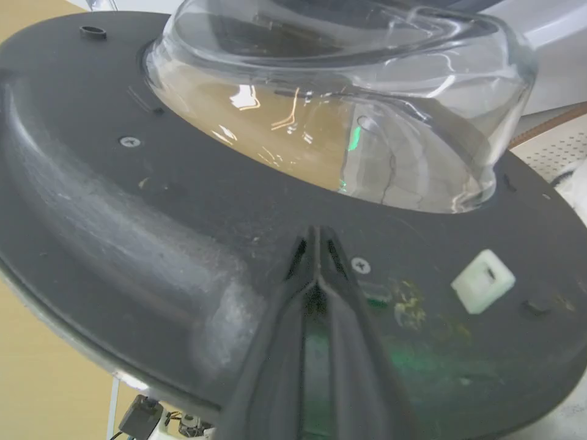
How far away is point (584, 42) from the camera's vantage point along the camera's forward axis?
306 millimetres

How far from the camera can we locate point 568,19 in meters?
0.286

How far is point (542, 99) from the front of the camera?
44.3 centimetres

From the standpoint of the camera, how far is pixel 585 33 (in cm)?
29.3

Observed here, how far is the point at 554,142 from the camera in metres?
0.408

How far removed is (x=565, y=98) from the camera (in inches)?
16.99

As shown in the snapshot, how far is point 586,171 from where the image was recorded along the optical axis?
356 millimetres

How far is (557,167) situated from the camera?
0.455 m
